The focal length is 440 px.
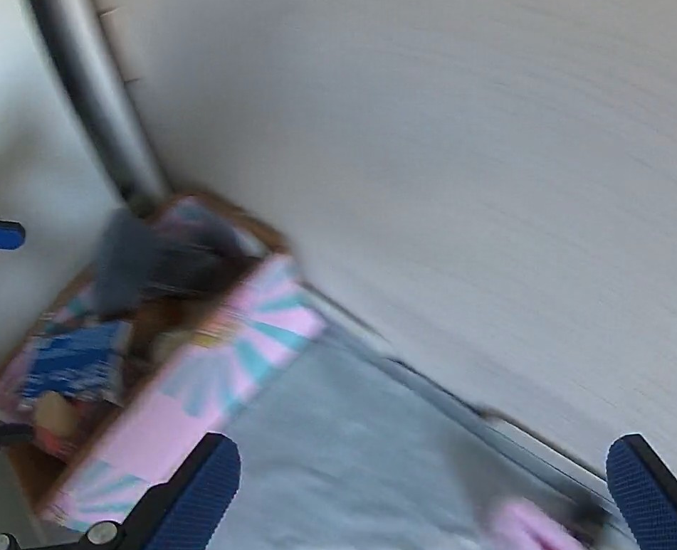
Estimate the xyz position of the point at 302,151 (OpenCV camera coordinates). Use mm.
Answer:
(-23, -75, 258)

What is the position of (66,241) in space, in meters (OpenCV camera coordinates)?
(-0.283, -0.039, 0.388)

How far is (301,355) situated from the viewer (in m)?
0.337

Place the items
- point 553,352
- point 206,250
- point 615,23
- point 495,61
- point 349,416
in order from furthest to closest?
point 206,250, point 349,416, point 553,352, point 495,61, point 615,23

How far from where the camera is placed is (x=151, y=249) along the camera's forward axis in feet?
1.163

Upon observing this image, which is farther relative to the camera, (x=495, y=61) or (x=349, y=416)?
(x=349, y=416)

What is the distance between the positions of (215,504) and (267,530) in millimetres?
212

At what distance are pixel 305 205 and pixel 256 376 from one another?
13.6 cm

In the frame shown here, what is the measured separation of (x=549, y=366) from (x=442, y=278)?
0.077 m

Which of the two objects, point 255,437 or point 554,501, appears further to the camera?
point 255,437

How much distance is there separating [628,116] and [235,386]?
313 mm

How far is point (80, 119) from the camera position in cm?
35.3

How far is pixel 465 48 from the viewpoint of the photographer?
5.44 inches

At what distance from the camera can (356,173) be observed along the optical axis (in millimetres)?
234

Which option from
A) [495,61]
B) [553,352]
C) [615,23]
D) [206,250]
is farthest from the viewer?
[206,250]

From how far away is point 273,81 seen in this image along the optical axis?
232 mm

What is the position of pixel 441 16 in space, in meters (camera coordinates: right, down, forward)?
(0.033, -0.095, 0.136)

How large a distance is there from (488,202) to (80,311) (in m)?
0.379

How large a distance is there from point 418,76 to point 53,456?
37.2 centimetres

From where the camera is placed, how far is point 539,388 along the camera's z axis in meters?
0.229

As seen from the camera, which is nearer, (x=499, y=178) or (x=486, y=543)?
(x=499, y=178)

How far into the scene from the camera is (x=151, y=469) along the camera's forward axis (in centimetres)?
30.3

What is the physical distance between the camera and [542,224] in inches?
6.38
